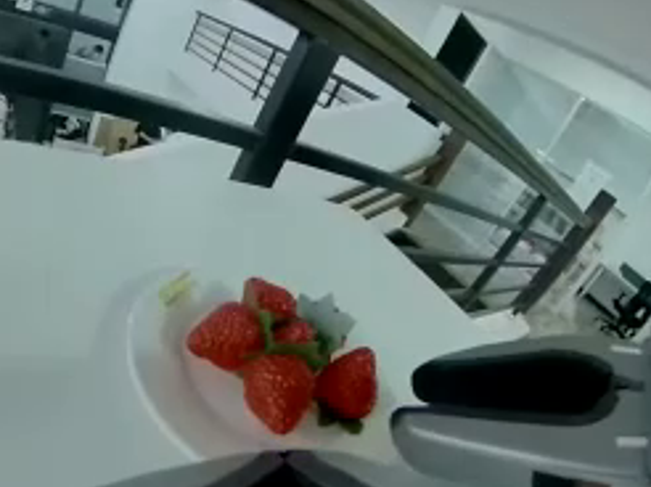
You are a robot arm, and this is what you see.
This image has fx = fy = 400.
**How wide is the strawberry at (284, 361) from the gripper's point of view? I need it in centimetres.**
~2.9 cm

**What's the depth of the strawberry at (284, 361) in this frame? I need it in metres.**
~0.180 m

